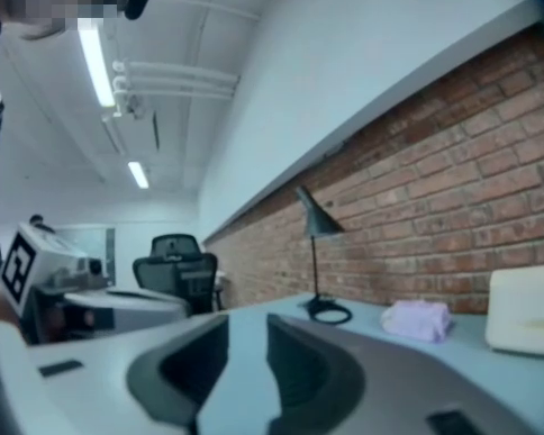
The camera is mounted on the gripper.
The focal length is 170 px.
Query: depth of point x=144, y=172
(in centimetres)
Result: About 288.9 cm.
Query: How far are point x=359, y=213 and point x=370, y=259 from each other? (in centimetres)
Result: About 18.3 cm.
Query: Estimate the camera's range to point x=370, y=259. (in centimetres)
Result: About 60.2 cm.
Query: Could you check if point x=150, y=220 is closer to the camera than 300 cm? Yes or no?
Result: No.
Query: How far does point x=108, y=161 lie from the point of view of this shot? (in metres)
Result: About 2.716 m.
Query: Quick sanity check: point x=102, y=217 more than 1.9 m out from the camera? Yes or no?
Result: Yes.
